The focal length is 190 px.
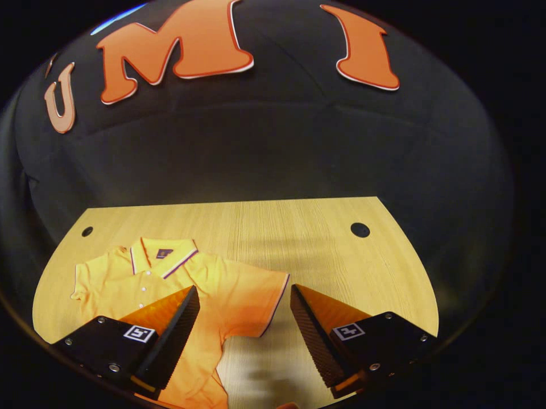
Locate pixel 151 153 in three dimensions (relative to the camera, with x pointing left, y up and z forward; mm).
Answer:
(295, 149, 360)

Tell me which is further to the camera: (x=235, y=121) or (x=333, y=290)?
(x=235, y=121)

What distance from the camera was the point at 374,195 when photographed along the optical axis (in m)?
0.519

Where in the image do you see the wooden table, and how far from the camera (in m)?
(308, 232), 0.411 m

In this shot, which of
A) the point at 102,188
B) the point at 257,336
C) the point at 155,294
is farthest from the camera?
the point at 102,188

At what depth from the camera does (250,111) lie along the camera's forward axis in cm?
31.4

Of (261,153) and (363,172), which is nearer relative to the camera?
(261,153)

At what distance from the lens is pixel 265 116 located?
1.071 ft

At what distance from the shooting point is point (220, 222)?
1.457 feet

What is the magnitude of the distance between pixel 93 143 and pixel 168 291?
1.628 ft

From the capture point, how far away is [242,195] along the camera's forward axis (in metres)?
0.497

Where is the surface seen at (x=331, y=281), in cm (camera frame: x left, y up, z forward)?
(-11.4, -15.9, 30.0)

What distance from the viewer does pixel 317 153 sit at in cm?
40.0

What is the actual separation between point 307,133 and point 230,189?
255 mm

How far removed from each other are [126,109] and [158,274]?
426mm

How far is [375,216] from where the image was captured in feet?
1.482

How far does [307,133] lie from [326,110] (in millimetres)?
73

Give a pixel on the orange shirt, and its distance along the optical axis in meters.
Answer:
(171, 284), 0.272 meters

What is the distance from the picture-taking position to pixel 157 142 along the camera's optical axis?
34.0cm
